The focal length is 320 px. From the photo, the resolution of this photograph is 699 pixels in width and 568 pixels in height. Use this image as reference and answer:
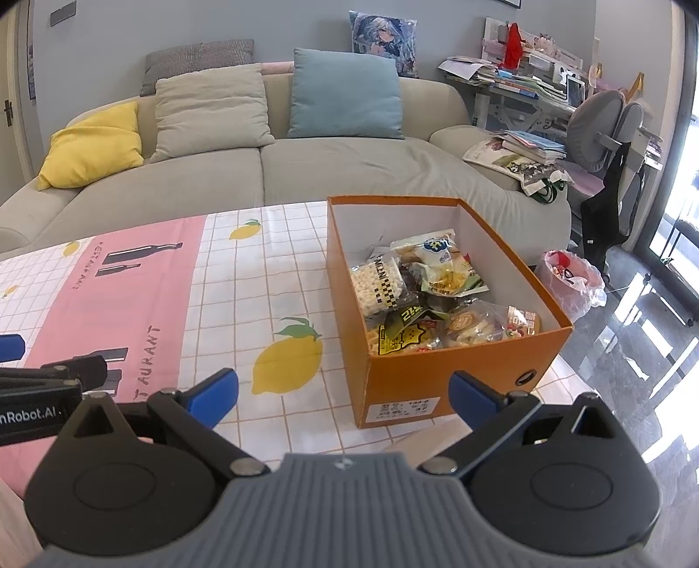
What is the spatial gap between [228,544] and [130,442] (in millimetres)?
37

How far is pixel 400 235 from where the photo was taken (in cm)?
50.6

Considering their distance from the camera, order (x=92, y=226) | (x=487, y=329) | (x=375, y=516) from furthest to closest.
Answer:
(x=92, y=226)
(x=487, y=329)
(x=375, y=516)

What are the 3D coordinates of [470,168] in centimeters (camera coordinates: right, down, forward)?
(41.8, -41.9, 98.1)

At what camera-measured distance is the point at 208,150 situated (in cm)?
97.1

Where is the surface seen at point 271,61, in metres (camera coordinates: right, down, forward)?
(-0.328, -1.044, 1.173)

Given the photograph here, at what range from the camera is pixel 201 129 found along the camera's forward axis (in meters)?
0.941

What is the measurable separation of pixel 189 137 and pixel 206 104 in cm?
15.9

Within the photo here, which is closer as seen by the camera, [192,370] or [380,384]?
[380,384]

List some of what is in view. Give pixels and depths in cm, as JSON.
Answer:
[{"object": "orange box", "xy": [402, 385], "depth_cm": 26.1}, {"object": "pink-lined bin", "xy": [572, 280], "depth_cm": 85.7}]

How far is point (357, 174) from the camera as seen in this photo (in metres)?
0.823

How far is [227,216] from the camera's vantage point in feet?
2.090

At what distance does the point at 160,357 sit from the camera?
0.355m

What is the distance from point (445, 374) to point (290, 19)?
5.084 ft

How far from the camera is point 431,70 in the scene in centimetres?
133.0

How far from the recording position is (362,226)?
48.5cm

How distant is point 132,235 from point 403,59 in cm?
135.1

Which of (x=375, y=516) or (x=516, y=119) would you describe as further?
(x=516, y=119)
